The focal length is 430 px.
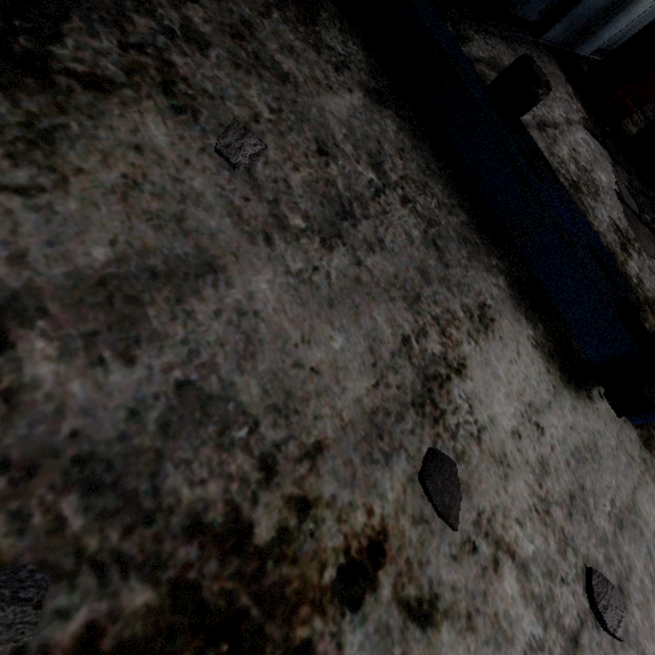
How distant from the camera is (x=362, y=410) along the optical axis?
112 cm

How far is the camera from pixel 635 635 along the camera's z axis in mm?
1501

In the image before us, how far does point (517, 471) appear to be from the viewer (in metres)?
1.43

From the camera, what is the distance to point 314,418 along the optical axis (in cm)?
102

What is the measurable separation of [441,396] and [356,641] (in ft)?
2.21

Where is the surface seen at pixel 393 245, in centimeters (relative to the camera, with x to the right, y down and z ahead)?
(22, -28, 145)

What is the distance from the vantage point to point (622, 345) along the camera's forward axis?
5.44 feet

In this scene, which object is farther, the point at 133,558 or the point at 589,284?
the point at 589,284

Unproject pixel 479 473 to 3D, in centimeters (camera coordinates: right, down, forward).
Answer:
(46, 44, 131)

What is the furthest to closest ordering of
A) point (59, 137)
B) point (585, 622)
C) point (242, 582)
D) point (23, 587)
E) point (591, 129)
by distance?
point (591, 129) → point (585, 622) → point (59, 137) → point (242, 582) → point (23, 587)

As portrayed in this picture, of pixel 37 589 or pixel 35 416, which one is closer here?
pixel 37 589

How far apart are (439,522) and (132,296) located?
95 cm

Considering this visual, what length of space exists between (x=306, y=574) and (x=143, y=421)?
0.45 meters

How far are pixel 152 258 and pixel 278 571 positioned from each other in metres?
0.69

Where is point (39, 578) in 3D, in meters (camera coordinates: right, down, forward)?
(-0.42, 0.36, 0.63)

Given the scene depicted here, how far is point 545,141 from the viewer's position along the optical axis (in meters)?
2.92

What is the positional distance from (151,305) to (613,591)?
67.0 inches

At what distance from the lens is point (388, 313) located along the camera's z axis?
4.31 feet

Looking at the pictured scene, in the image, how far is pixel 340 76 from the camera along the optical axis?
1631mm

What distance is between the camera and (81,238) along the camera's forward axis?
0.84m

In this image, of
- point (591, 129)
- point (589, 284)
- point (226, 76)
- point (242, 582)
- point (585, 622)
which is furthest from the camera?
point (591, 129)

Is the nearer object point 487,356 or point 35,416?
point 35,416

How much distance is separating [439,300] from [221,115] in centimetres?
92
